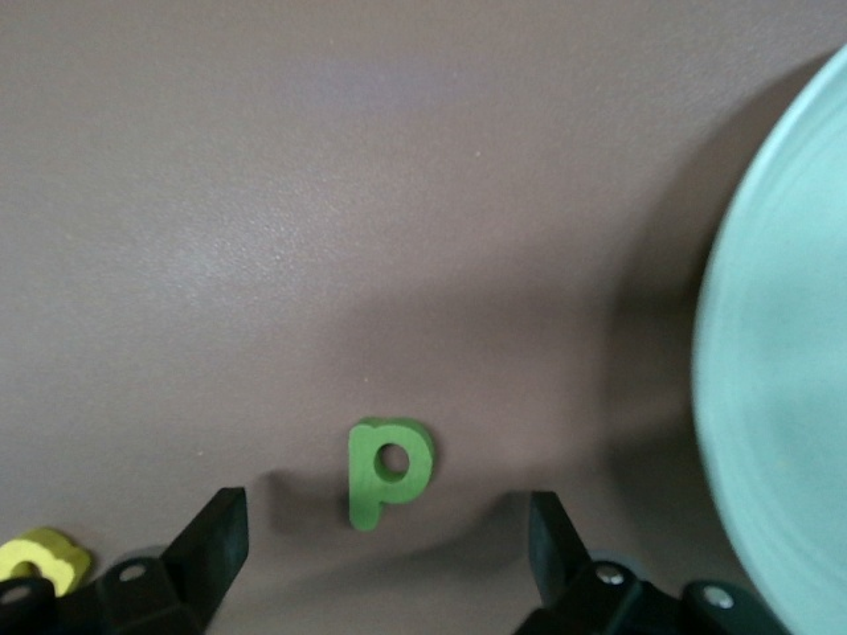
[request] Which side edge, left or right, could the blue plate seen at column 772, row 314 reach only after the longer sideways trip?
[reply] left
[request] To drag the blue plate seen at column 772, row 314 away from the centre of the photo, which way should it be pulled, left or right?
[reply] right
